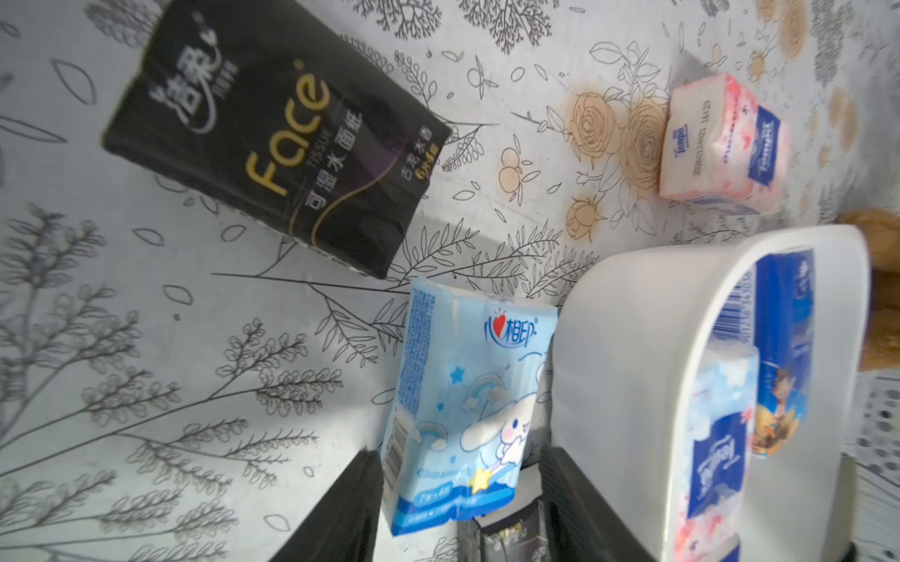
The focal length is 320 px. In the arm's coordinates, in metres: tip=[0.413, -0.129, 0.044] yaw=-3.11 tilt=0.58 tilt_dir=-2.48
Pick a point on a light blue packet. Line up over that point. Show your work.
Light blue packet: pixel (472, 398)
Going straight down, the gripper lands at: (450, 455)
Offset right in the picture: about 0.008 m
Offset up in the picture: about 0.016 m
Picture right, in the arm's axes = (cos(yaw), sin(yaw)) = (cos(-3.11), sin(-3.11)) = (-1.000, -0.032)
Picture up, in the arm's axes = (-sin(yaw), cos(yaw)) = (0.032, -1.000)
Move = offset right * picture right + offset up * picture up = 0.008 * (-1.000, -0.032) + 0.016 * (0.032, -1.000) = (-0.007, -0.016) m
Target = tip + move = (0.413, -0.129) + (-0.007, -0.016) = (0.406, -0.145) m
Length of the move = sqrt((-0.007)^2 + (-0.016)^2) = 0.017 m
Lined up before moving (within 0.02 m)? 0.017 < 0.02, so yes
